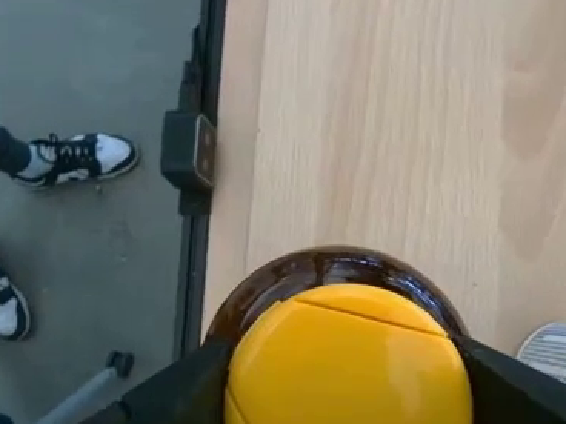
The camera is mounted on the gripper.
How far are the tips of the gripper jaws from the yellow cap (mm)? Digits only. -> 24
